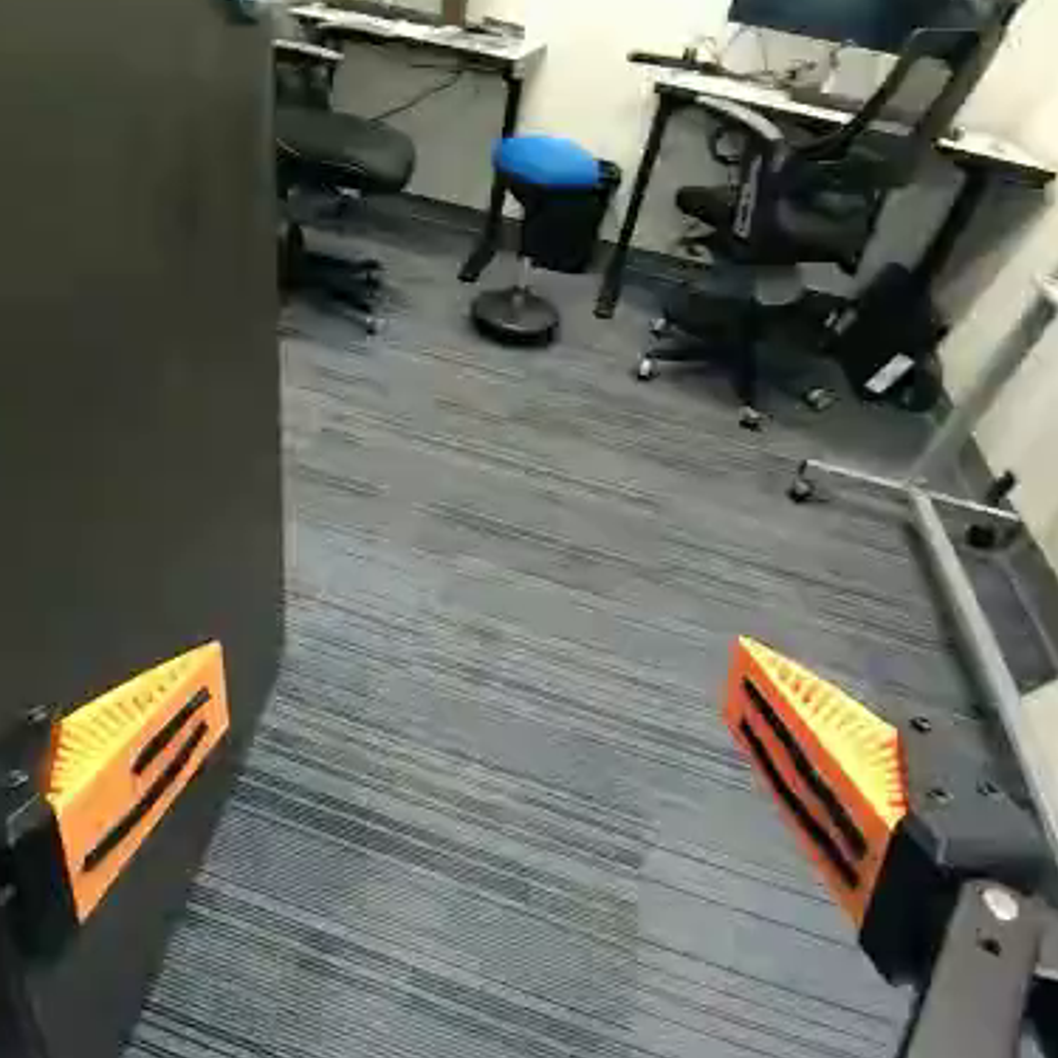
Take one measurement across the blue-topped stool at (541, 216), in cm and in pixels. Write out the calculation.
Physical span ≈ 58.9 cm
Edges: (522, 341), (553, 138)
Span in the image = √((553 - 522)² + (341 - 138)²) = 205 px
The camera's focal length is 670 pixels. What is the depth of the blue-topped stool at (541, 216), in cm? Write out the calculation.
Distance = focal length · physical span / span in the image = 670 · 58.9 / 205 = 192.5 cm
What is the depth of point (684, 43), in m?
2.407
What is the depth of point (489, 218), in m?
2.742
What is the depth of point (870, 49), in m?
2.098
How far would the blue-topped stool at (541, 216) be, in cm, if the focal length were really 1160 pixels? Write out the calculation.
Distance = focal length · physical span / span in the image = 1160 · 58.9 / 205 = 333.3 cm
